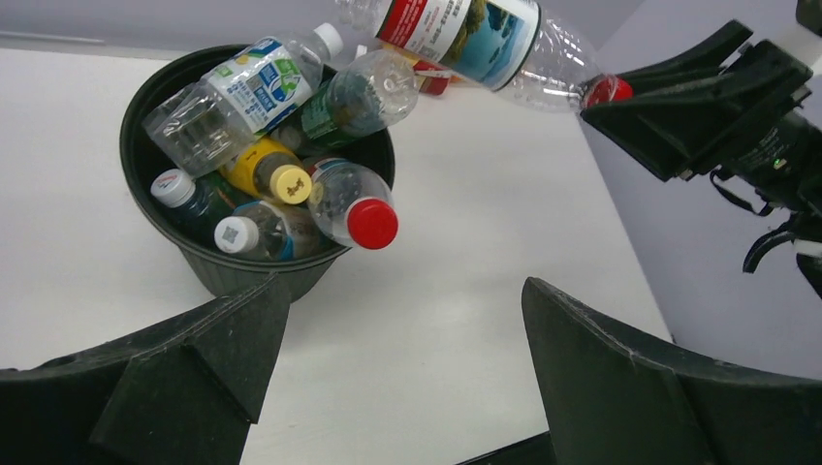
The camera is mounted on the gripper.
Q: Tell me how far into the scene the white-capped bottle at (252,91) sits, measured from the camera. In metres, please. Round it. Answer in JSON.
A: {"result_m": 0.37}
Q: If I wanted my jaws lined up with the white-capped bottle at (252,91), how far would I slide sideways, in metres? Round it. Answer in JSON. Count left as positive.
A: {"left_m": 0.14}
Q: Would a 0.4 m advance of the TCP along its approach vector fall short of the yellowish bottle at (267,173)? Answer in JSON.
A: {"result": false}
